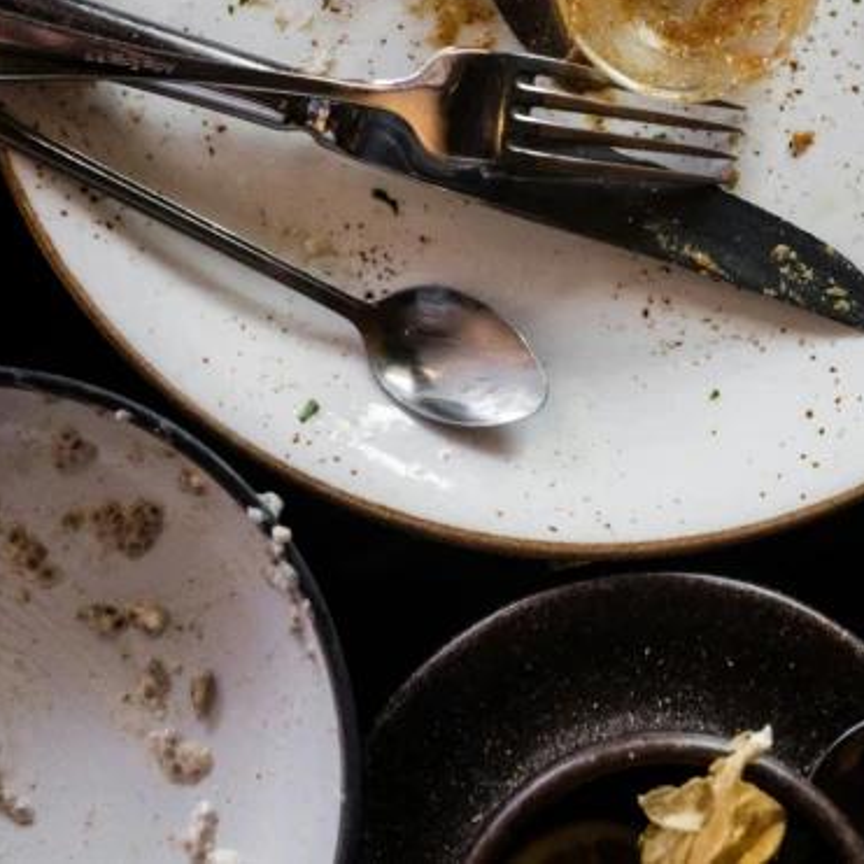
Grasp planning: width of the spoon bowl at (452,359) (cm)? Just the number.
Answer:
2.8
How far away from the viewer does the spoon bowl at (452,359) sit (cm)? Just the number.
Answer:
44.6
Calculate the distance from the knife at (378,145) to the fork at (425,103). Answer in cm. Just the number.
Answer:
1.5
The spoon bowl at (452,359) — how long is it (cm)? Just the number.
Answer:
4.5
What distance is the fork at (425,103) from the camera at (cm)? Just the number.
Answer:
43.3
